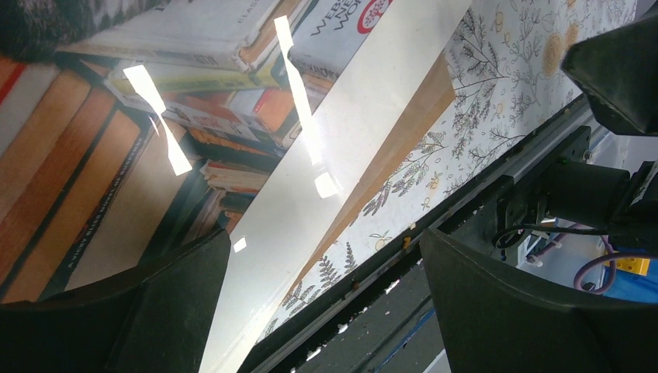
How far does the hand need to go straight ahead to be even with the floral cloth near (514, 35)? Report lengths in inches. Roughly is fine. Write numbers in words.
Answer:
seven inches
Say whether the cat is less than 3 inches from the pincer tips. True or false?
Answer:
false
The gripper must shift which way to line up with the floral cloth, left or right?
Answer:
right
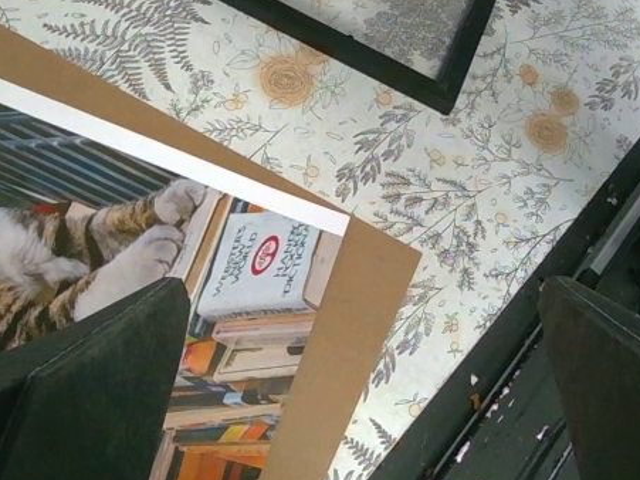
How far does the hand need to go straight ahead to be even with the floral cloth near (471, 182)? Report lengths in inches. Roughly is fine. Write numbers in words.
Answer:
nine inches
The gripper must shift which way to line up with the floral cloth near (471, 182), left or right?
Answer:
right
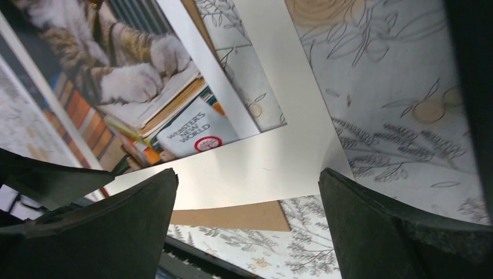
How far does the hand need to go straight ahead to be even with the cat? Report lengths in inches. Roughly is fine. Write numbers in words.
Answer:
four inches
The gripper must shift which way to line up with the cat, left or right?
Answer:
left
